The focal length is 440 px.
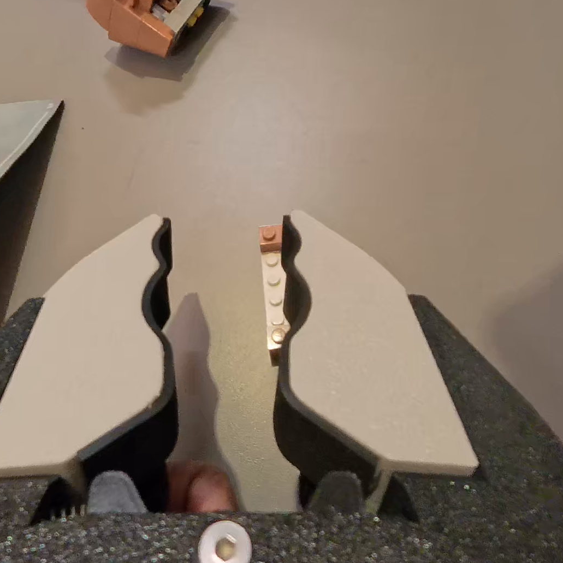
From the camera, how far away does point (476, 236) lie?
0.592ft

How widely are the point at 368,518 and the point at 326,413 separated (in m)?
0.02

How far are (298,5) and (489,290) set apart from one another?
183 mm

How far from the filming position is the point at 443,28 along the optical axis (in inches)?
8.88

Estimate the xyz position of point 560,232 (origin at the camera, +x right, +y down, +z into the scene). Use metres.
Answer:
(0.104, -0.020, 0.180)

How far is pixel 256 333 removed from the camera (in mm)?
168

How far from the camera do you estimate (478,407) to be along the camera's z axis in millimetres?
76

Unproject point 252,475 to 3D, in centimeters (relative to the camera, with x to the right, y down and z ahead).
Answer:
(-1.1, 6.3, 14.9)

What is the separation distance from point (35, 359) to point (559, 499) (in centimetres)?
8.2

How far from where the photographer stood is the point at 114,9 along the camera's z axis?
196mm

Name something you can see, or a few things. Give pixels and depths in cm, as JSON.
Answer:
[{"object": "grey table", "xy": [443, 66], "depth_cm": 21.6}]

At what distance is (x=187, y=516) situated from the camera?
54mm

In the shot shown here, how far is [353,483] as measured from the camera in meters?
0.06

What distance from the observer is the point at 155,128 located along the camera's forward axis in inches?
8.21

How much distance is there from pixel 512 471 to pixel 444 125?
6.68 inches
